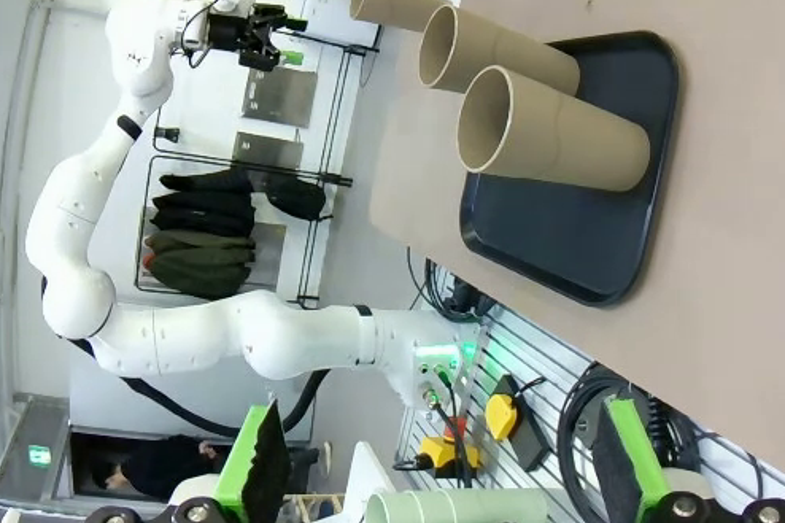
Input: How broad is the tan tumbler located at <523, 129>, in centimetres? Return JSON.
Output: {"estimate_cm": 7.1}
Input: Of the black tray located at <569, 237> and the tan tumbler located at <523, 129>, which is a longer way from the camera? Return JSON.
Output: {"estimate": "black tray"}
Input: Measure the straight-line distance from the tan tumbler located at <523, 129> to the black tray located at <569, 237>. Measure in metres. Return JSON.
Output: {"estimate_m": 0.200}
